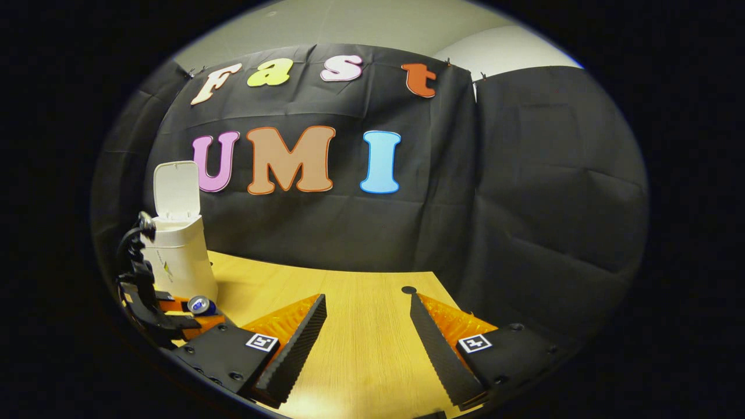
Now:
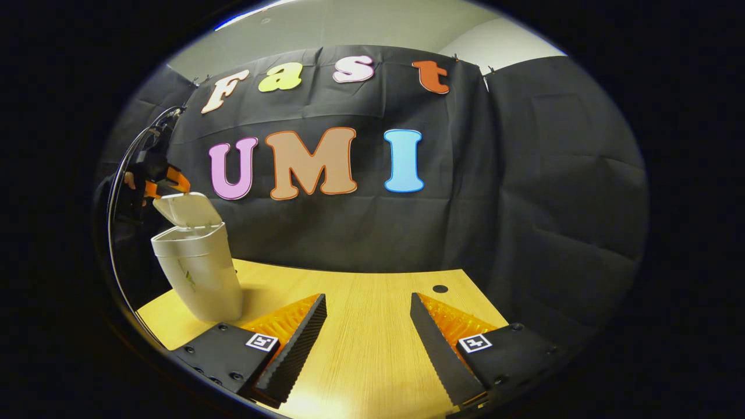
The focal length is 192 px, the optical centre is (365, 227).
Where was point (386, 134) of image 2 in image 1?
[366, 134]
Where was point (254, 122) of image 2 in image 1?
[238, 116]
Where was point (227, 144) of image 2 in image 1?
[210, 137]
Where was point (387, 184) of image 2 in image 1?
[363, 184]
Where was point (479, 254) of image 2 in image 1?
[450, 258]
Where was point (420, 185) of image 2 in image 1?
[395, 187]
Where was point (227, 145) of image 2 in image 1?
[210, 138]
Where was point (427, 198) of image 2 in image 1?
[401, 200]
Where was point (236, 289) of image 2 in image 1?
[211, 281]
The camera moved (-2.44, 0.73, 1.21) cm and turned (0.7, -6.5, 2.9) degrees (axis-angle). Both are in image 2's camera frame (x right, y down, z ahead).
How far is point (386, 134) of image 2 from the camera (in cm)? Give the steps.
In image 1: (366, 134)
Lens distortion: too large to triangulate
Depth ~ 67.2 cm
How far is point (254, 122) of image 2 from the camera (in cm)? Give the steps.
In image 1: (238, 116)
Lens distortion: too large to triangulate
Depth ~ 63.0 cm
